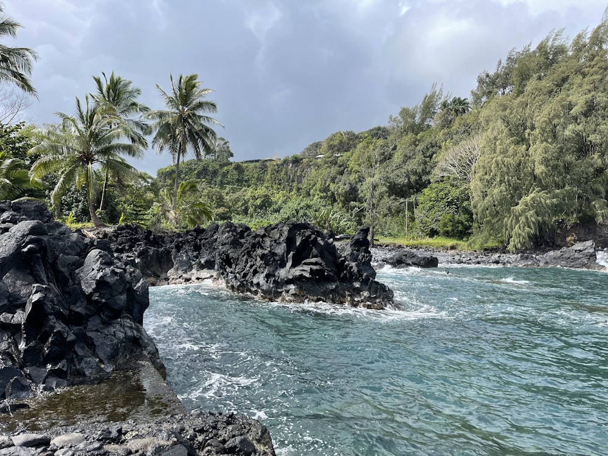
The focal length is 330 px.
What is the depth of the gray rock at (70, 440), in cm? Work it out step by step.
Edge pixels: (50, 444), (85, 436)
True size ≈ 33.4 cm
Apparent size = √((85 − 50)² + (444 − 436)²) = 36 px
Distance = focal length × true size ÷ apparent size = 330 × 33.4 ÷ 36 = 306.2 cm
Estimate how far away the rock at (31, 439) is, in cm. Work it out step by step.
Edge pixels: (11, 439), (50, 439)
True size ≈ 35.1 cm
Apparent size = 50 − 11 = 39 px
Distance = focal length × true size ÷ apparent size = 330 × 35.1 ÷ 39 = 297.0 cm
